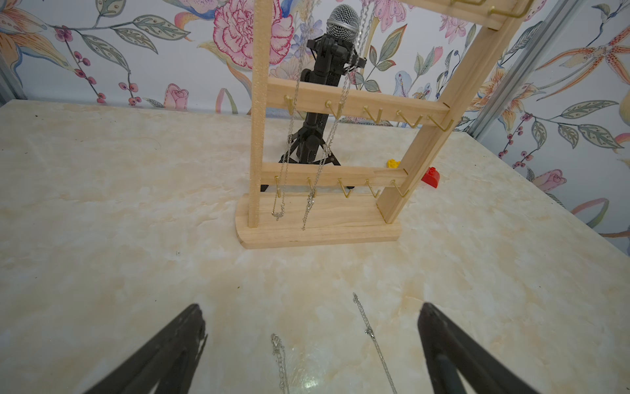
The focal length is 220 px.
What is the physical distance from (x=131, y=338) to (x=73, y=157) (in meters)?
0.286

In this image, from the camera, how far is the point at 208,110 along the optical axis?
1.699ft

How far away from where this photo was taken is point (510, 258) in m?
0.365

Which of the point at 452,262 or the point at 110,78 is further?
the point at 110,78

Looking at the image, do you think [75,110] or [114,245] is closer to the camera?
[114,245]

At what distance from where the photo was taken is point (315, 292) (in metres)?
0.258

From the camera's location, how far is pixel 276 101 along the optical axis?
0.201 metres

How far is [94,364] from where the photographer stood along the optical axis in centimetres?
18.0

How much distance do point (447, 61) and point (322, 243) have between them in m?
0.611

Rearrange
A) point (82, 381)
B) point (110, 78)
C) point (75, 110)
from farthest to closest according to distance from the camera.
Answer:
point (110, 78)
point (75, 110)
point (82, 381)

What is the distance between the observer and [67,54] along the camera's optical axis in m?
0.402

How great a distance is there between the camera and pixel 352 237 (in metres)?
0.310

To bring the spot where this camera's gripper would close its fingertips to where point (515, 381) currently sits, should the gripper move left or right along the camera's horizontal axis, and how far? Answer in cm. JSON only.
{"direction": "right", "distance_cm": 5.4}

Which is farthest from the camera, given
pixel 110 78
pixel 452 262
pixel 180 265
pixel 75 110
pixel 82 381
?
pixel 110 78

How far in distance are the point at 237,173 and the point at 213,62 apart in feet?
0.843

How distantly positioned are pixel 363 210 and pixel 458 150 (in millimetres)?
454

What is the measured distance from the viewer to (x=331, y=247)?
307 millimetres

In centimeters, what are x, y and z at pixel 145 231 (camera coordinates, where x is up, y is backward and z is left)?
(-4.5, -26.8, 20.2)

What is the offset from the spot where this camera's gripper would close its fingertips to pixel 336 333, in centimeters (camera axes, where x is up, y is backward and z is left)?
(-8.9, -13.7, -2.6)

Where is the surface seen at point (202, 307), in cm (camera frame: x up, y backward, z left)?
(-11.0, -22.4, 11.1)

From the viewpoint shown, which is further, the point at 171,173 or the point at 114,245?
the point at 171,173

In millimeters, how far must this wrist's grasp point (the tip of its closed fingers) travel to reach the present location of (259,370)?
151

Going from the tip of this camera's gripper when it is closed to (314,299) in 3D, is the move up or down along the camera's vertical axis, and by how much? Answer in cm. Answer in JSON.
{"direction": "down", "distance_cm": 6.5}

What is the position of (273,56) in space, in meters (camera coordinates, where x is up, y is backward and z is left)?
(0.276, -0.484, 0.084)

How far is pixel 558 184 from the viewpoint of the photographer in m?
0.591

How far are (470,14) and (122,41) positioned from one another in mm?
548

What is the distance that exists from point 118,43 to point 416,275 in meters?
0.632
